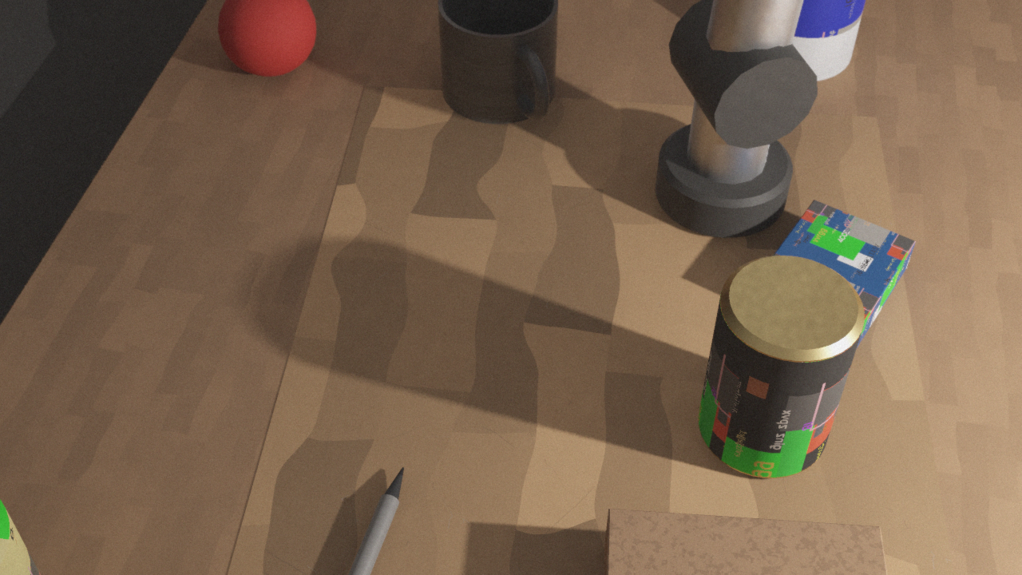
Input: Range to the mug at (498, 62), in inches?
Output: 34.3
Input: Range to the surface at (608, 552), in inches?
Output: 24.6
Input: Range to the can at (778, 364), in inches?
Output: 24.6
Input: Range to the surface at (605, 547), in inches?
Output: 25.7
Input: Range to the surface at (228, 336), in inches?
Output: 30.3
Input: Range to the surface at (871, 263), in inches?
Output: 30.7
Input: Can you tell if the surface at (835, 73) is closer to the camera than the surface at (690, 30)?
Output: No.
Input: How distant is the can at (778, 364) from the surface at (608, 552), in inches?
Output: 5.0
